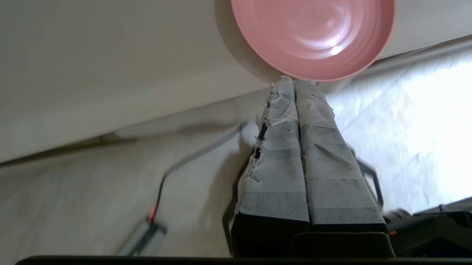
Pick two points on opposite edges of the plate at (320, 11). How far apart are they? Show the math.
Real span ≈ 20.1 cm
Opposite edges: (232, 11), (395, 11)
Span in the image = 395 - 232 = 163 px
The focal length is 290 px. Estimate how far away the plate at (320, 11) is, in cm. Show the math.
Depth = focal length × real span / span in the image = 290 × 20.1 / 163 = 35.8 cm
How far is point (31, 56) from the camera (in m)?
0.298
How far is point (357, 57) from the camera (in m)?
0.367
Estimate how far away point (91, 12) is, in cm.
31.3
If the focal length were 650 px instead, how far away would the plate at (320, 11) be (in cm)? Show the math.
Depth = focal length × real span / span in the image = 650 × 20.1 / 163 = 80.2 cm
